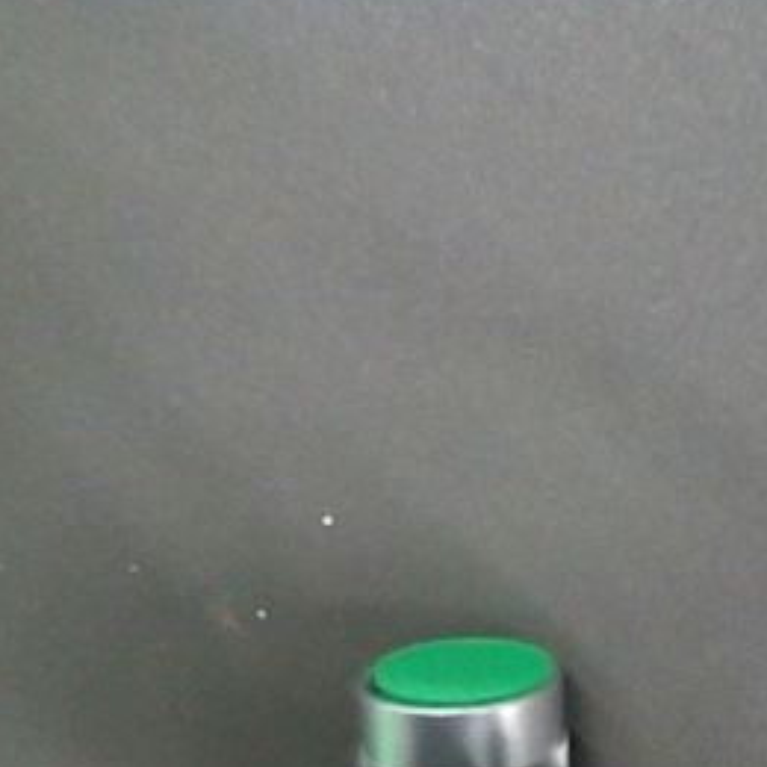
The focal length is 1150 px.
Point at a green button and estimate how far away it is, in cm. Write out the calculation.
Location: (458, 671)
Edges: (373, 672), (556, 672)
Size in the image = 556 - 373 = 183 px
Real size: about 2.4 cm
Depth = focal length * real size / size in the image = 1150 * 2.4 / 183 = 15.1 cm
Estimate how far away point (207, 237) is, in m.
0.158
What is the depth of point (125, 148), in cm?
15.7
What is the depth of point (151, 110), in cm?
15.6
